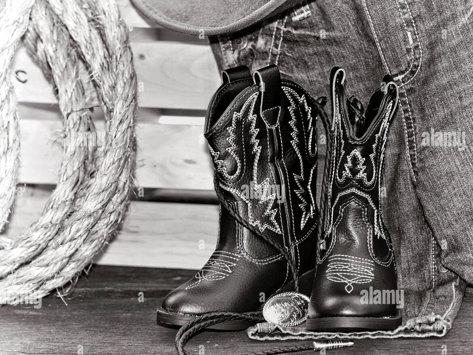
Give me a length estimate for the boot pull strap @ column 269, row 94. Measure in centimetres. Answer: Approx. 4.4 cm.
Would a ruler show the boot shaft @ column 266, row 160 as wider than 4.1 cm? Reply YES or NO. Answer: YES.
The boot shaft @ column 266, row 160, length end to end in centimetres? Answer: Approx. 15.0 cm.
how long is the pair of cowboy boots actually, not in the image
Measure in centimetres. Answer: Approx. 17.6 cm.
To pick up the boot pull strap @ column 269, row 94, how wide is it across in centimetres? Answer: Approx. 1.5 cm.
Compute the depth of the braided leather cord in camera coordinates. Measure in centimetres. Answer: Approx. 53.8 cm.
